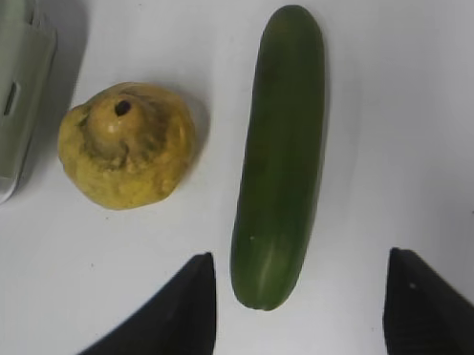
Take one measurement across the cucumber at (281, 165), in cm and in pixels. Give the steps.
Real span: about 17.3 cm
Edge pixels: (262, 309), (304, 8)
Apparent span = sqrt((304 - 262)^2 + (309 - 8)^2) = 304 px
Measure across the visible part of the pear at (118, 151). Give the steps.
Real span: about 7.2 cm
Edge pixels: (68, 177), (191, 115)
Apparent span = sqrt((191 - 68)^2 + (177 - 115)^2) = 138 px
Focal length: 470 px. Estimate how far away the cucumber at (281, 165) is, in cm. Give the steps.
Depth = focal length * real span / apparent span = 470 * 17.3 / 304 = 26.7 cm
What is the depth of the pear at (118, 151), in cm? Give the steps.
Depth = focal length * real span / apparent span = 470 * 7.2 / 138 = 24.5 cm
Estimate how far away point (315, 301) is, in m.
0.279
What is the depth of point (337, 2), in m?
0.301
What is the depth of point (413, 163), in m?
0.285
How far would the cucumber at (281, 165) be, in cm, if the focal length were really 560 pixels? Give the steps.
Depth = focal length * real span / apparent span = 560 * 17.3 / 304 = 31.9 cm
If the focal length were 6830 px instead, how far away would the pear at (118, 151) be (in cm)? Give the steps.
Depth = focal length * real span / apparent span = 6830 * 7.2 / 138 = 356.3 cm
